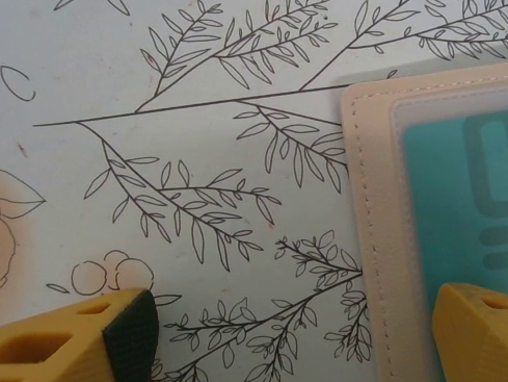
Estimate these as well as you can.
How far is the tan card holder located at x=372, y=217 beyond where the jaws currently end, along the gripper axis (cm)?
1.5 cm

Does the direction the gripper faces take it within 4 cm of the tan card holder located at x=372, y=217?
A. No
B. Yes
B.

